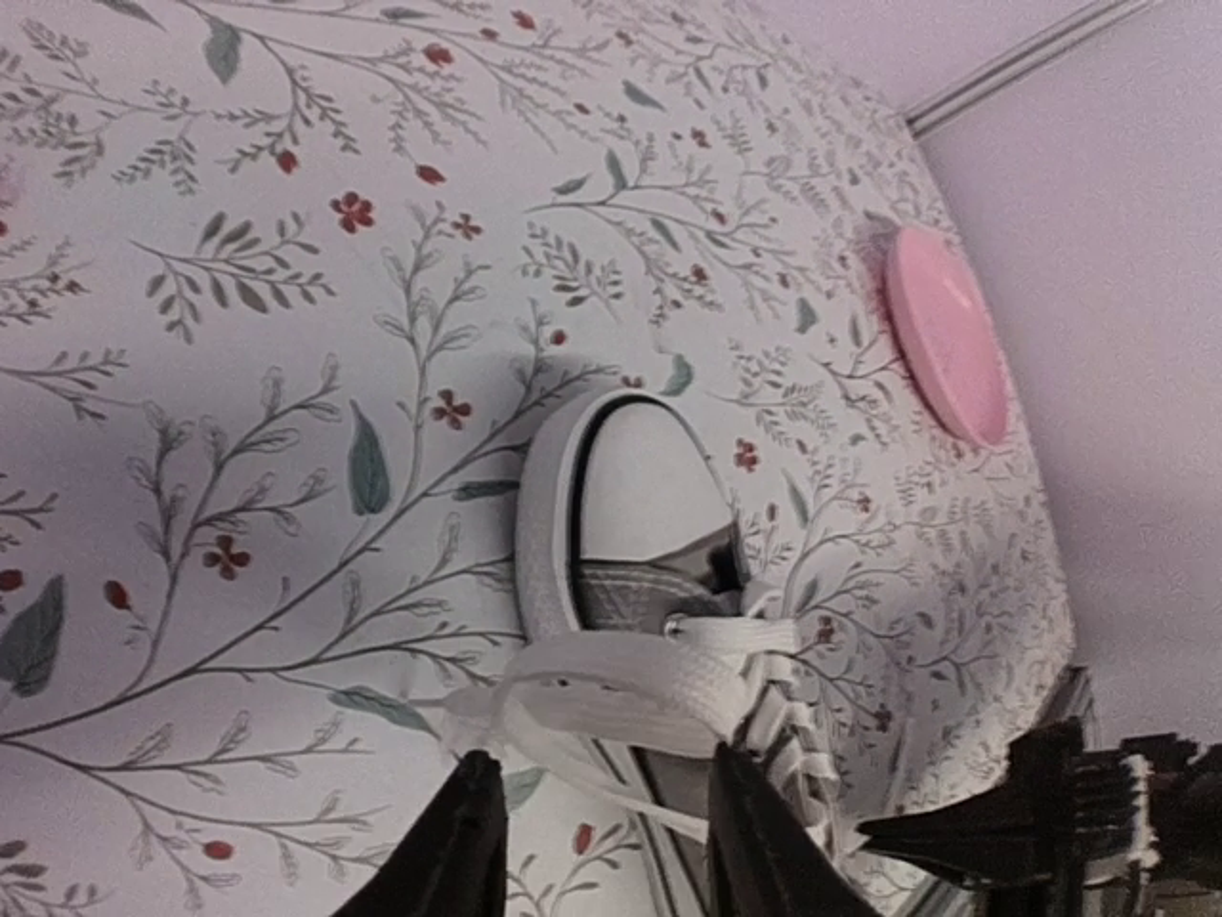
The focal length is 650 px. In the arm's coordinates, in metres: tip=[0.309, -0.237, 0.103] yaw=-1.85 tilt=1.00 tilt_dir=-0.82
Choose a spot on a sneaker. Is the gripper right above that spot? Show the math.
Sneaker: pixel (655, 660)
Spot straight below the gripper: (393, 730)
Error right in the image ≈ 0.059 m
Error up in the image ≈ 0.022 m
Image right, in the arm's axes = (cos(yaw), sin(yaw)) = (cos(-1.85), sin(-1.85)) = (-0.276, -0.961)
Image up, in the arm's axes = (-sin(yaw), cos(yaw)) = (0.961, -0.276)
Move = error right * image right + error up * image up = 0.059 * (-0.276, -0.961) + 0.022 * (0.961, -0.276) = (0.005, -0.063) m
Goal = tip + move = (0.309, -0.237) + (0.005, -0.063) = (0.314, -0.300) m
Length of the move = sqrt(0.005^2 + (-0.063)^2) = 0.063 m
Lined up (within 0.02 m)? 0.063 >= 0.02, so no
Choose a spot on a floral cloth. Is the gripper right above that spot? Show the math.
Floral cloth: pixel (325, 239)
Spot straight below the gripper: (393, 730)
Error right in the image ≈ -0.041 m
Error up in the image ≈ 0.148 m
Image right, in the arm's axes = (cos(yaw), sin(yaw)) = (cos(-1.85), sin(-1.85)) = (-0.276, -0.961)
Image up, in the arm's axes = (-sin(yaw), cos(yaw)) = (0.961, -0.276)
Move = error right * image right + error up * image up = -0.041 * (-0.276, -0.961) + 0.148 * (0.961, -0.276) = (0.154, -0.001) m
Goal = tip + move = (0.309, -0.237) + (0.154, -0.001) = (0.463, -0.238) m
Length of the move = sqrt(0.154^2 + (-0.001)^2) = 0.154 m
Lined up (within 0.02 m)? 0.154 >= 0.02, so no
